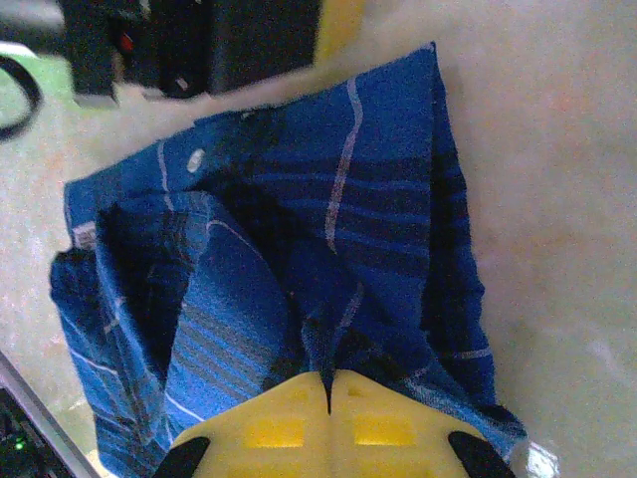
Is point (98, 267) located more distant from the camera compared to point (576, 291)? Yes
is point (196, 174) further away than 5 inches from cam Yes
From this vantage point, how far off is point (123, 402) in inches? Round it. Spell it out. Nine inches
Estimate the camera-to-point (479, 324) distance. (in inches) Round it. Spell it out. Six inches
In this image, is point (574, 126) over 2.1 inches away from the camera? Yes
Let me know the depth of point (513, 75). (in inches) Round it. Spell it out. Five inches
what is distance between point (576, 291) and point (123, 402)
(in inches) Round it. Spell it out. Ten inches
